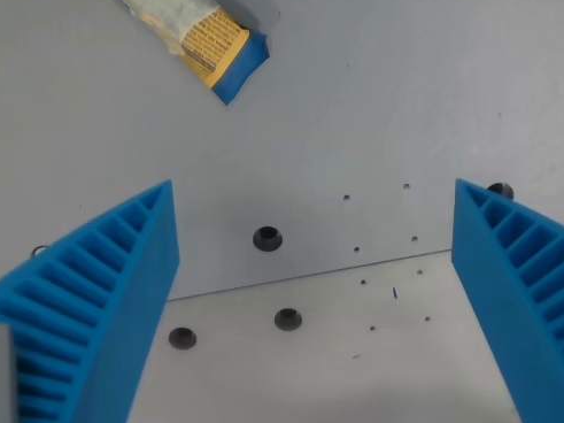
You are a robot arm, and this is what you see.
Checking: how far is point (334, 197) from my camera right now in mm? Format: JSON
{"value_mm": 412}

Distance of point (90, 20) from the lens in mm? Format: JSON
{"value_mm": 367}

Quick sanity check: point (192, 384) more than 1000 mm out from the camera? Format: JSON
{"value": false}

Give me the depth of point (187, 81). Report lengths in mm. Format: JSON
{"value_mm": 382}

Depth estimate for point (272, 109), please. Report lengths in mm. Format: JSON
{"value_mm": 388}

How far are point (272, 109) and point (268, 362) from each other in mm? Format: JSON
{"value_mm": 177}

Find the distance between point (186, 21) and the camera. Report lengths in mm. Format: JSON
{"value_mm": 336}

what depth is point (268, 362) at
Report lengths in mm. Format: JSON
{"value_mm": 468}

